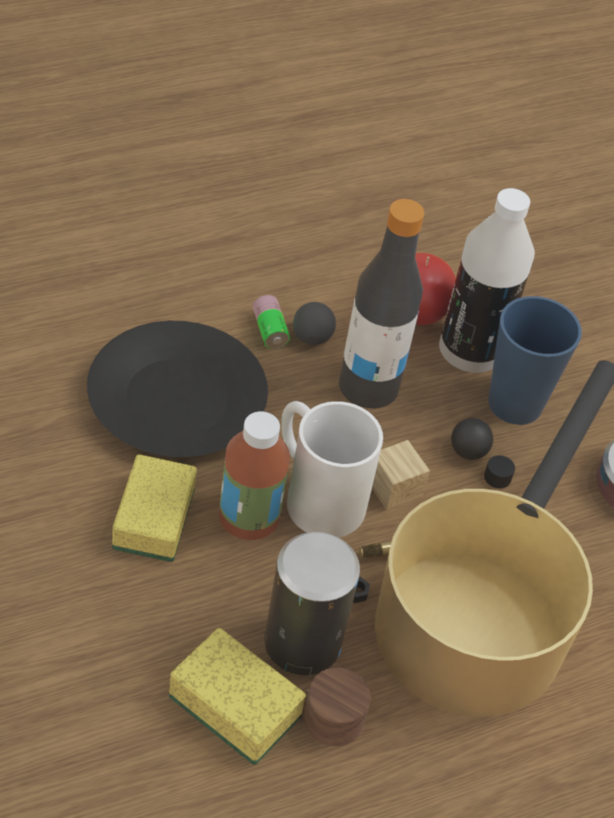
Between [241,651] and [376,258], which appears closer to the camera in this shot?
[241,651]

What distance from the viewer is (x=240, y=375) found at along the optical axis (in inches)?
59.11

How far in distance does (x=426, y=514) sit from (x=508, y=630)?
5.05 inches

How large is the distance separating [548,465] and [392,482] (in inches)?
5.60

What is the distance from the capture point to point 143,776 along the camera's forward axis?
48.50 inches

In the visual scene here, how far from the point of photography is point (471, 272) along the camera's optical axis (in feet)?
4.808

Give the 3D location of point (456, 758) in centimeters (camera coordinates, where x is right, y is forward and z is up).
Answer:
(12.2, 127.3, -28.6)

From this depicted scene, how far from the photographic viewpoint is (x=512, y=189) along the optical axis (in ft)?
4.698

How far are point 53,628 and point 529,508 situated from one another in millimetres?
415

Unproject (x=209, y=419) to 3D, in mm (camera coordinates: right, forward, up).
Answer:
(-92, 1471, -10)

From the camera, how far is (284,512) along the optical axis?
141.5cm

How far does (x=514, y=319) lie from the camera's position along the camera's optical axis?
1.482 meters

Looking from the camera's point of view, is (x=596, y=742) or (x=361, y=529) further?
(x=361, y=529)

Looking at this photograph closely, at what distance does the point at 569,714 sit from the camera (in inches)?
51.66

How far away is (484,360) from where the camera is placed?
154.2 centimetres

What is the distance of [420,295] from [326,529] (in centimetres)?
22.8

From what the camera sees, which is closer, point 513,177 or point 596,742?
point 596,742
